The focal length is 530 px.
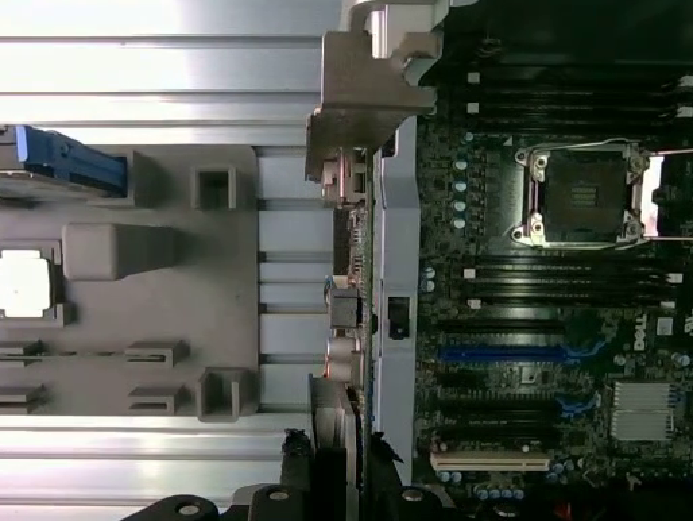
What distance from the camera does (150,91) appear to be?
395 mm

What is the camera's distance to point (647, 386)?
0.403 m

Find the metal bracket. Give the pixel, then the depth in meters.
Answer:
[367,84], 0.113 meters

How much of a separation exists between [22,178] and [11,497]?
0.298 meters

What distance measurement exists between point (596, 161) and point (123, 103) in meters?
0.349

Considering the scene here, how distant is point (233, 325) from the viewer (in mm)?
401

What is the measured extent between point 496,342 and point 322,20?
0.882 ft

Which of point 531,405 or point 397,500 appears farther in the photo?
point 531,405

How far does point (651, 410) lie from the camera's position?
40.3 cm

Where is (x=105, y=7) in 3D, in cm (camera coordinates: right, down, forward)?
(-17.8, -18.7, 38.9)

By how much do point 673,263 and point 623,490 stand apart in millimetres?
171

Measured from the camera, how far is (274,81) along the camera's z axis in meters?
0.399

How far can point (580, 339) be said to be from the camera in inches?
15.81

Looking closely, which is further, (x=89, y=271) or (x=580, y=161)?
(x=580, y=161)

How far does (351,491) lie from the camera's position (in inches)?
4.91

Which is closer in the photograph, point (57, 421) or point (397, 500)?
point (397, 500)

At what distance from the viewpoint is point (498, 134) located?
391mm

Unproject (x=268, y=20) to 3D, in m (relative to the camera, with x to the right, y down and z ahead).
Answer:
(-0.057, -0.176, 0.397)
